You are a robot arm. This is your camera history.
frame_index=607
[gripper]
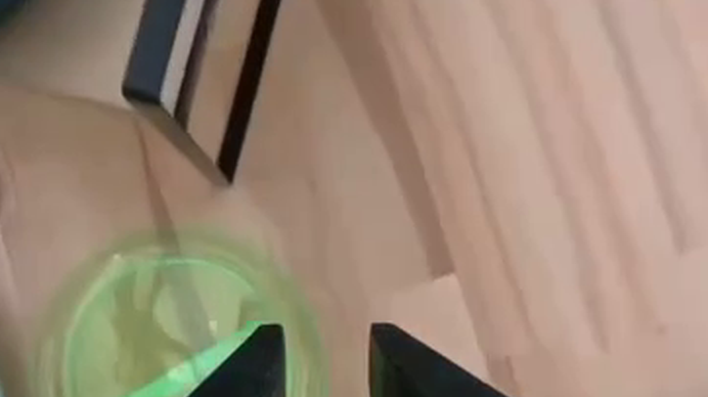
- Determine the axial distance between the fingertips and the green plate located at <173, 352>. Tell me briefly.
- 0.206 m.
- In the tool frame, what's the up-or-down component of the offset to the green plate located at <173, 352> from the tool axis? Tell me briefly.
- A correction of 0.124 m down.
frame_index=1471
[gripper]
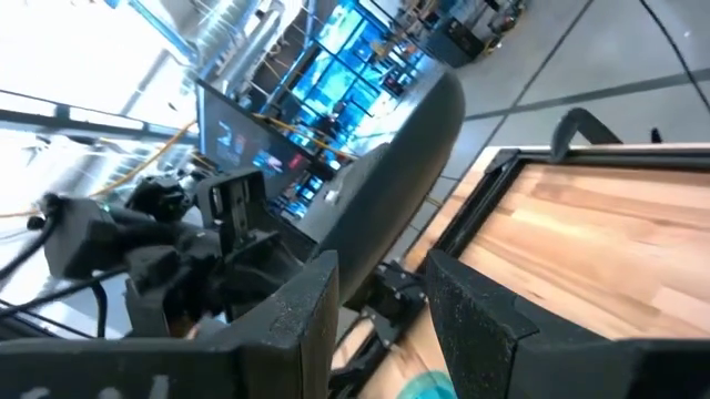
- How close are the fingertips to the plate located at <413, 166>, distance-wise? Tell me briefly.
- Looks like 0.053 m.
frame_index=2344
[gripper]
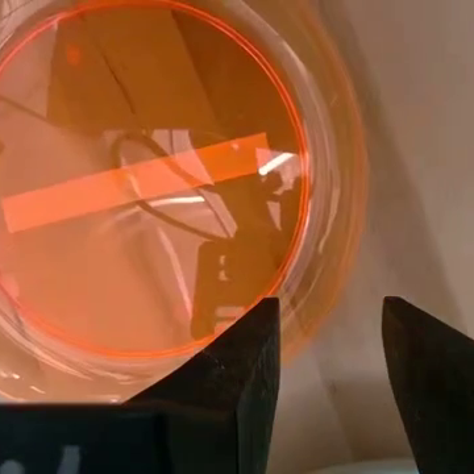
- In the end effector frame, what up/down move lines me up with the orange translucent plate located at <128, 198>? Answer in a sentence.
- Offset is 0.019 m up.
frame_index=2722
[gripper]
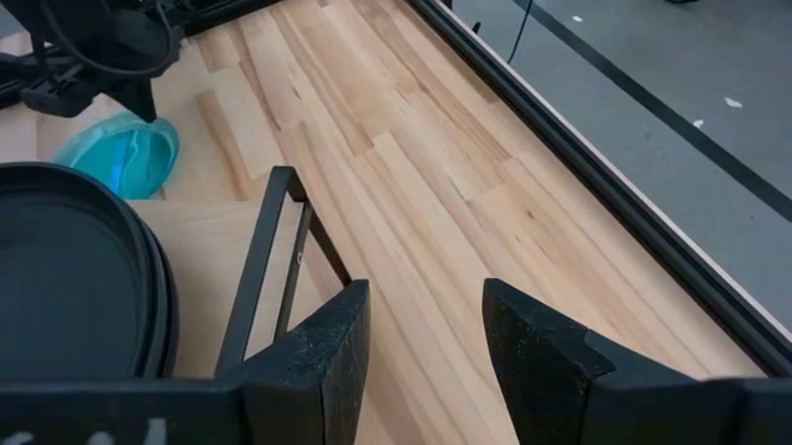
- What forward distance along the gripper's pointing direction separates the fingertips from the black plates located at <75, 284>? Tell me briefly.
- 0.085 m forward.
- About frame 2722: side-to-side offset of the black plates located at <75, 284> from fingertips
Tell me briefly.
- Maybe 0.175 m left.
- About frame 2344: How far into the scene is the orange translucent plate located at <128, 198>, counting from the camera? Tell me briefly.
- Estimated at 0.141 m.
